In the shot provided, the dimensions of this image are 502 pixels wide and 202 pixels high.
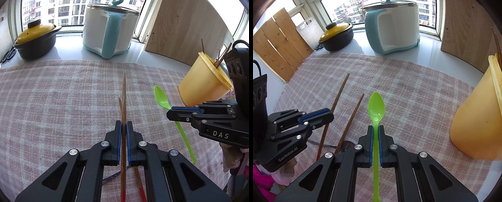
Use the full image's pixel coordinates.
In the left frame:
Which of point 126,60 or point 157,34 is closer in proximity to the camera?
point 126,60

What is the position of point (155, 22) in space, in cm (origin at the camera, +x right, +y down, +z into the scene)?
(12.0, -29.9, 28.6)

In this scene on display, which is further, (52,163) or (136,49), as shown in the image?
(136,49)

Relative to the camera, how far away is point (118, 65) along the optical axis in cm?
27.0

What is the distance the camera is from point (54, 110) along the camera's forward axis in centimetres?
15.6

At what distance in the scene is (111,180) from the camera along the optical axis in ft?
0.399

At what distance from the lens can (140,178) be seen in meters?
0.133

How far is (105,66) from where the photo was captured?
25.3 centimetres

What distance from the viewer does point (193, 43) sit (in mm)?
359

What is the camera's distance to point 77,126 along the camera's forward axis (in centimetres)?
15.5

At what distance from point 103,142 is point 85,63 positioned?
226 millimetres

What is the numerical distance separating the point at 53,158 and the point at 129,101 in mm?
182

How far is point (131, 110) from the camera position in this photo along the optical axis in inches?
7.99

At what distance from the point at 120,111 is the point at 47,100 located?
0.494 ft

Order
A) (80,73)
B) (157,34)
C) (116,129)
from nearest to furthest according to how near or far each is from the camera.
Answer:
(116,129), (80,73), (157,34)

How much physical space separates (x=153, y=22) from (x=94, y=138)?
1.384 ft

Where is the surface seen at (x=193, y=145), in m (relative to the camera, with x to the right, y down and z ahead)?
(0.170, 0.112, 0.190)
